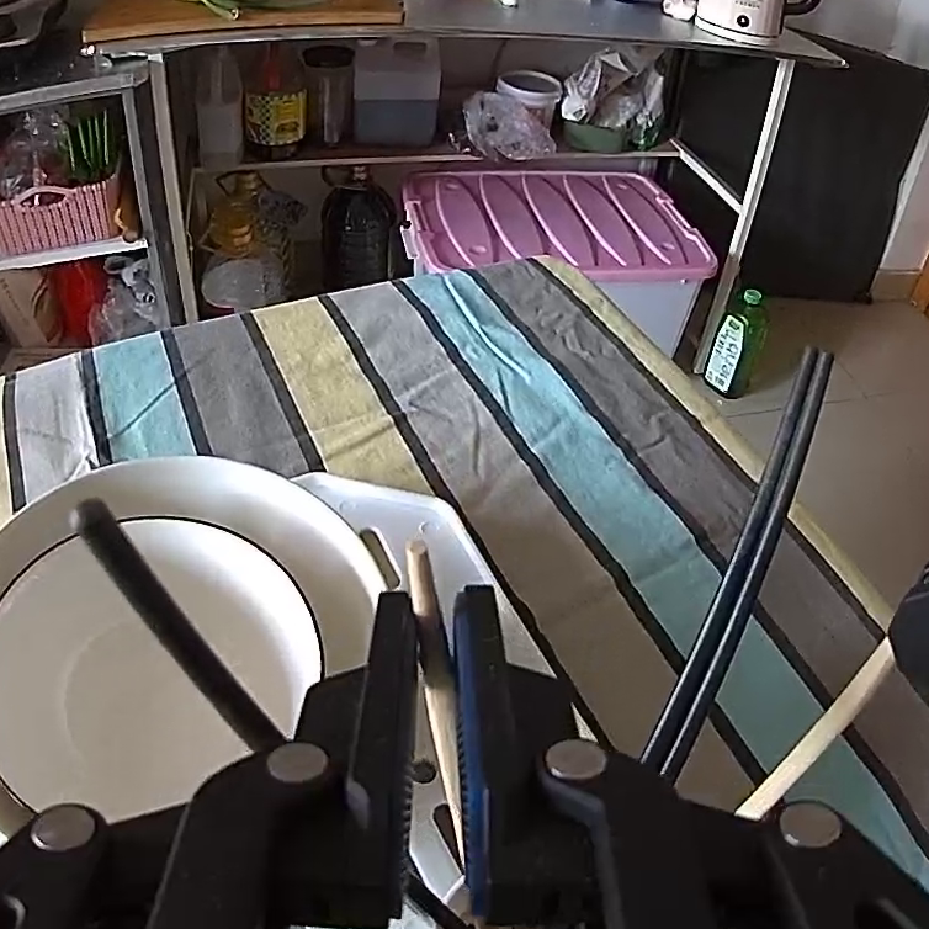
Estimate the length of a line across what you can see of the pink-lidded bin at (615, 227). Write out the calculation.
Actual size ≈ 58.6 cm
Edges: (406, 182), (703, 281)
Size in the image = sqrt((703 - 406)^2 + (281 - 182)^2) = 313 px
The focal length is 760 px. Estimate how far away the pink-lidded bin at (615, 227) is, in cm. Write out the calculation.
Distance from the camera = focal length * actual size / size in the image = 760 * 58.6 / 313 = 142.3 cm
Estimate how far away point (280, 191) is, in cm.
145.2
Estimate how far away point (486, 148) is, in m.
1.39
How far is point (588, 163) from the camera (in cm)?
148.8
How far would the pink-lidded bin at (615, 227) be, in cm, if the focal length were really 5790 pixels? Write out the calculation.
Distance from the camera = focal length * actual size / size in the image = 5790 * 58.6 / 313 = 1084.0 cm
